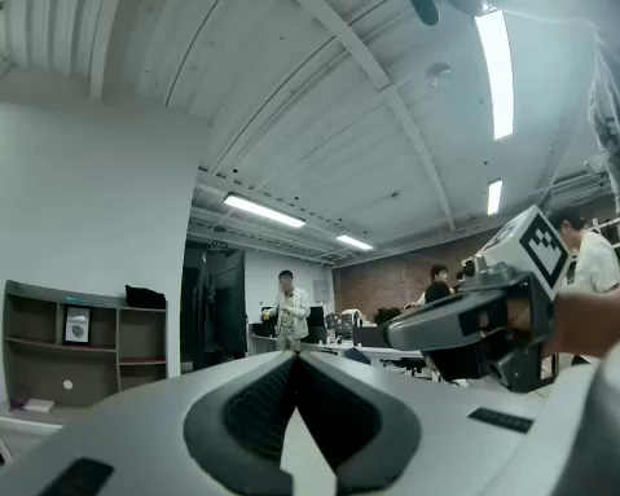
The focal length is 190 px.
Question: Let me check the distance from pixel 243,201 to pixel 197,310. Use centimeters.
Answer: around 124.9 cm

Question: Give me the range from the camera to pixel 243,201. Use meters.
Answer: around 2.084 m

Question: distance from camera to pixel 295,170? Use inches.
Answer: around 92.3 in

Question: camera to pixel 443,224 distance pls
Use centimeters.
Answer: around 399.0 cm

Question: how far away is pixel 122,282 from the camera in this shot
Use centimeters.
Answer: around 78.2 cm

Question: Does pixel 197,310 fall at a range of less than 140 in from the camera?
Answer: yep

